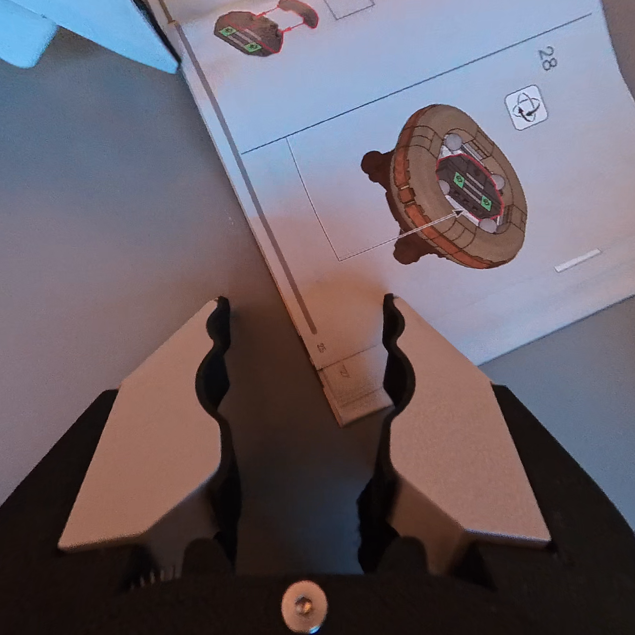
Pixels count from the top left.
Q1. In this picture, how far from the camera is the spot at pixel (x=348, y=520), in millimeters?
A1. 130mm.

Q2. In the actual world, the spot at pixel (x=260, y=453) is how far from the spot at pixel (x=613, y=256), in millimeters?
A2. 159mm.

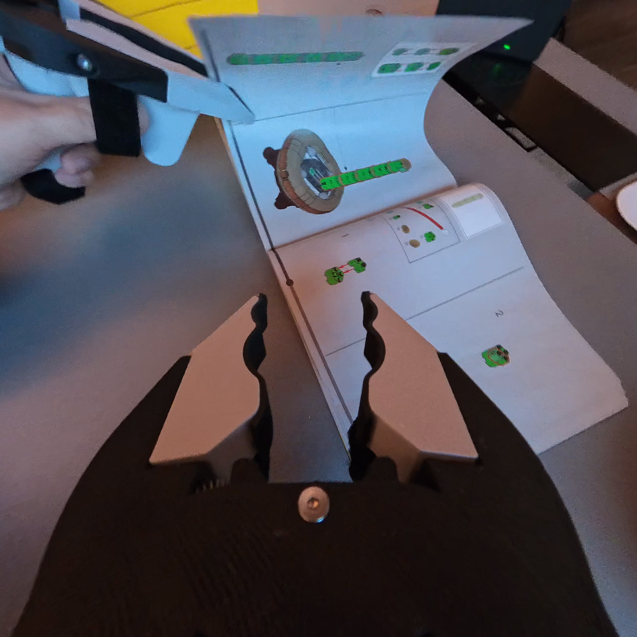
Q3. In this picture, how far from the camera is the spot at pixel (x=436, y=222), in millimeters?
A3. 204mm.

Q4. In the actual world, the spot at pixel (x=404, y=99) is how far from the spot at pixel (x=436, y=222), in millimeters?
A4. 109mm.

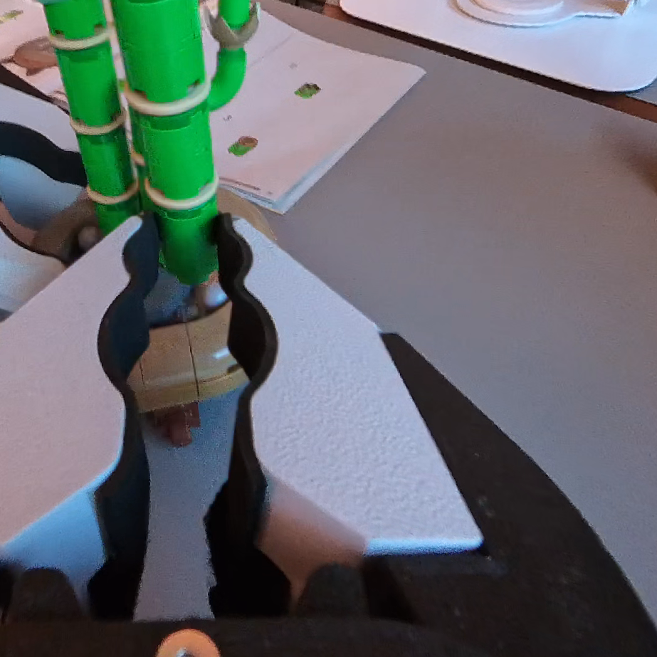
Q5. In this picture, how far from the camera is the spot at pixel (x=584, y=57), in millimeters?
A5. 405mm.

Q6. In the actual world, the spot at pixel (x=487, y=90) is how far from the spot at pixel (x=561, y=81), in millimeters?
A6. 50mm.

